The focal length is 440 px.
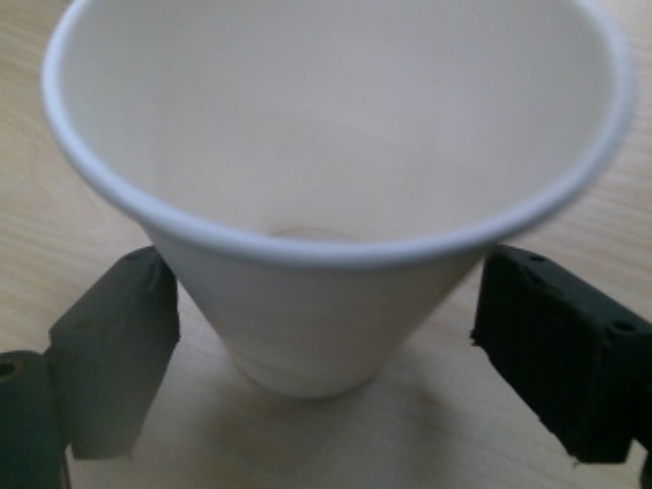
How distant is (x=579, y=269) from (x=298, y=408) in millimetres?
98

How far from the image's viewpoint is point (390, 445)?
0.382ft

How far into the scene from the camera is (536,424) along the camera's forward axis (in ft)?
0.399

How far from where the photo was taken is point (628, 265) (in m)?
0.146

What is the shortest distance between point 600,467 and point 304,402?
73 millimetres

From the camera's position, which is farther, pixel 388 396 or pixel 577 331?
pixel 388 396

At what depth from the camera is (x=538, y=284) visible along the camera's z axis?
81mm

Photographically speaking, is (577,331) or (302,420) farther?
(302,420)

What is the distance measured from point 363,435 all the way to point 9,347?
10.5 centimetres

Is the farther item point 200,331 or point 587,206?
point 587,206

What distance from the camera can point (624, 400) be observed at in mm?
70

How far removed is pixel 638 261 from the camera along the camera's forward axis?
14.7 cm

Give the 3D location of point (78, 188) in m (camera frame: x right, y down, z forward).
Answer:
(-0.092, -0.021, 0.157)

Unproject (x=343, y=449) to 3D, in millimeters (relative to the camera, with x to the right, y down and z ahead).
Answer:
(4, 53, 115)

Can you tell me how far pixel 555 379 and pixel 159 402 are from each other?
9.5cm

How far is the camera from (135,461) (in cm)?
10.9

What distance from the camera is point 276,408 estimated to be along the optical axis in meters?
0.119

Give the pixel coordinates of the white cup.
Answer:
(337, 184)
